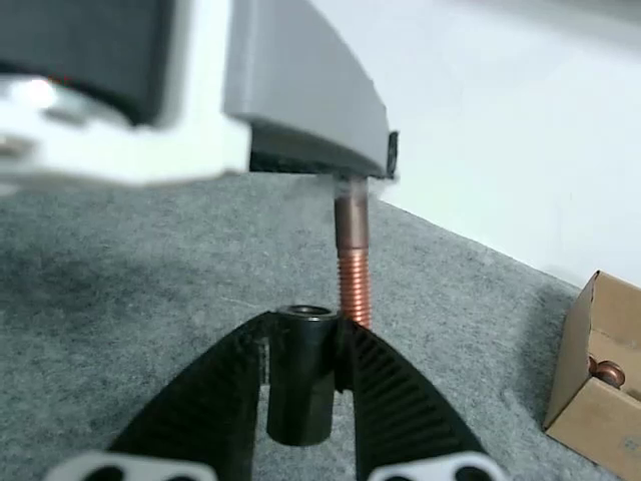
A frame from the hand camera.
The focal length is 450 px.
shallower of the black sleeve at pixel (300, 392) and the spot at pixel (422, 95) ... the black sleeve at pixel (300, 392)
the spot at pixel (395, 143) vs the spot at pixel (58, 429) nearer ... the spot at pixel (395, 143)
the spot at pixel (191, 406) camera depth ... 3.4 in
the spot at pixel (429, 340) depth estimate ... 12.8 in
